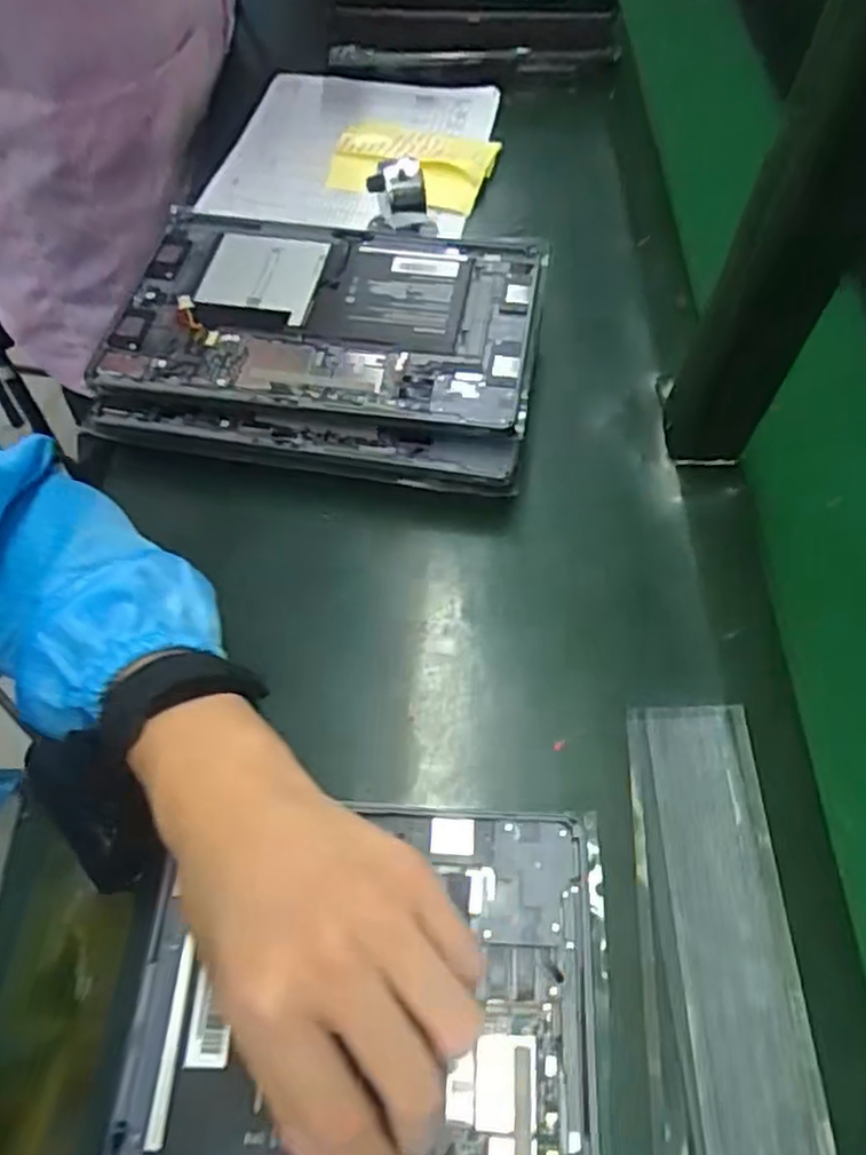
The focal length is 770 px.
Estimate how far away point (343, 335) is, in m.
0.482
